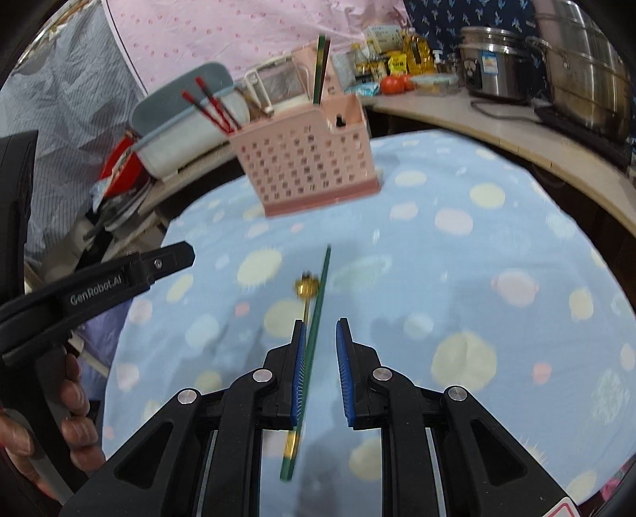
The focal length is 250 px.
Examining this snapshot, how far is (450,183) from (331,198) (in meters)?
0.181

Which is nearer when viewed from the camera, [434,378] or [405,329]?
[434,378]

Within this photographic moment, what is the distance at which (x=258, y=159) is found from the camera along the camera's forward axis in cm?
31.5

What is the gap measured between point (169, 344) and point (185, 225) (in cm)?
31.8

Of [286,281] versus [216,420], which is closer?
[216,420]

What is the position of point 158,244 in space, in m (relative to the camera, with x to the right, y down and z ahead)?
(-0.560, -0.081, 0.722)

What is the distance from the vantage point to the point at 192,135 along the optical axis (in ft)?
2.001

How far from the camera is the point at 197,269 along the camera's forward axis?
348 millimetres

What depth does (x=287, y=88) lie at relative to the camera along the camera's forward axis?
0.838 meters

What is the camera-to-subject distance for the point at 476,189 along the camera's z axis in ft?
0.932

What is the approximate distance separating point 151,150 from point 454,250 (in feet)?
2.714

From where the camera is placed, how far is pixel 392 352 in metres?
0.181

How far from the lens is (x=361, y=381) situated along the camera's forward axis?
0.078m

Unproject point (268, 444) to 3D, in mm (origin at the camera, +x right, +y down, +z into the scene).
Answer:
(-40, 138, 153)

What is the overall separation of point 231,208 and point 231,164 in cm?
28.7

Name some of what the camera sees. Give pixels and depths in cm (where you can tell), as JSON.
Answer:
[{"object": "gold-headed utensil", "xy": [306, 292], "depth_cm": 24.6}, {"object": "dotted cloth", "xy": [457, 255], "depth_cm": 22.5}, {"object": "green chopstick", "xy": [311, 344]}]

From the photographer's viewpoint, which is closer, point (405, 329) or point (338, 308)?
point (405, 329)

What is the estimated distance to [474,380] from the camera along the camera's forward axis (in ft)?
0.463
